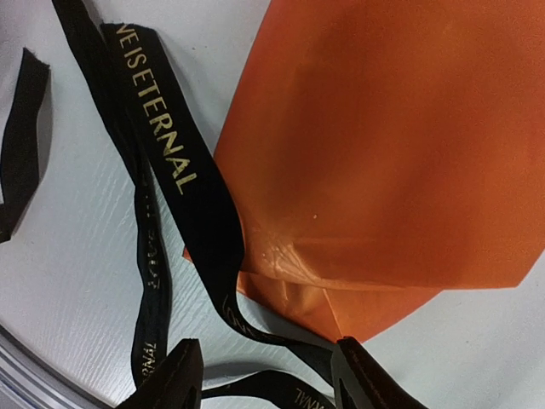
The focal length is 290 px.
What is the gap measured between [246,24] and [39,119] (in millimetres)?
128

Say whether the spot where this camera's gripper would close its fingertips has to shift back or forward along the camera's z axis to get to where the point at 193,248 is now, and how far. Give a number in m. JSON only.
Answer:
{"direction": "forward", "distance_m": 0.024}

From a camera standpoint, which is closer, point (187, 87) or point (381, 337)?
point (187, 87)

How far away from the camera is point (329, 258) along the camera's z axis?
0.112 metres

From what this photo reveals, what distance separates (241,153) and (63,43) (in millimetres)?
125

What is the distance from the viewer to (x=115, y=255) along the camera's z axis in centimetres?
15.0

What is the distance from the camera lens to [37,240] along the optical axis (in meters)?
0.149

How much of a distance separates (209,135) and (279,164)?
0.044m

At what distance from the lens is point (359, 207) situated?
0.106 meters

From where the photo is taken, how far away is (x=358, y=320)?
0.447 feet

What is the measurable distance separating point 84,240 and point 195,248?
0.082 m

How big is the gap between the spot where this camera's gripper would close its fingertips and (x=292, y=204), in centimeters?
5.5

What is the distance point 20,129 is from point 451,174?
22.5 cm

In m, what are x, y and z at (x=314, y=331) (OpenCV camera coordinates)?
(0.027, 0.071, 0.154)

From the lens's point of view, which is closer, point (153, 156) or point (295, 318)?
point (153, 156)

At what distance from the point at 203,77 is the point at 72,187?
0.311 ft

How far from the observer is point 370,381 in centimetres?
6.6

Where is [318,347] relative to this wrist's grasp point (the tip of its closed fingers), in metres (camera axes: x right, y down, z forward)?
(0.028, 0.033, 0.065)

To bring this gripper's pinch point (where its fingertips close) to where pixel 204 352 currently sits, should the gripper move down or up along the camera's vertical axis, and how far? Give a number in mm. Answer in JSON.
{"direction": "down", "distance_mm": 41}

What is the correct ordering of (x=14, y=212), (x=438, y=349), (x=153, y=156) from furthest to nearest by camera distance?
1. (x=438, y=349)
2. (x=14, y=212)
3. (x=153, y=156)

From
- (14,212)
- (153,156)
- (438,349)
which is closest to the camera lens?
(153,156)

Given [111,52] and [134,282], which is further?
[134,282]

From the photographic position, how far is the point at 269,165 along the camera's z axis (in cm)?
11.1

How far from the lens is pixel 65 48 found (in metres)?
0.121

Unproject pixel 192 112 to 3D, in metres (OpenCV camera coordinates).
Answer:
(-0.035, -0.044, 0.132)

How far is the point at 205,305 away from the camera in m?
0.158

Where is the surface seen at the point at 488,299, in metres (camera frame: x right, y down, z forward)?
(0.159, 0.068, 0.161)
